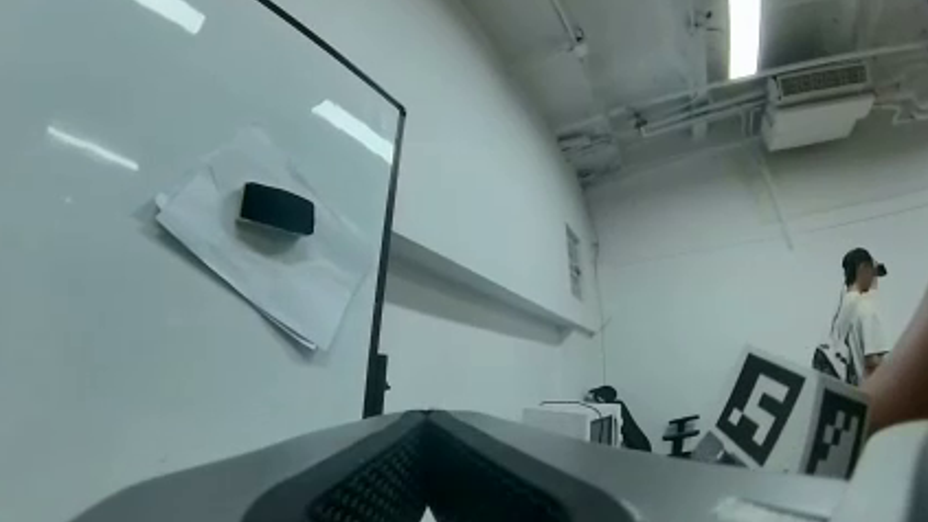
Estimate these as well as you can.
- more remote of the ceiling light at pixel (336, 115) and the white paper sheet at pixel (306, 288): the ceiling light
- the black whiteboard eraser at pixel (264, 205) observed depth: 17.2 in
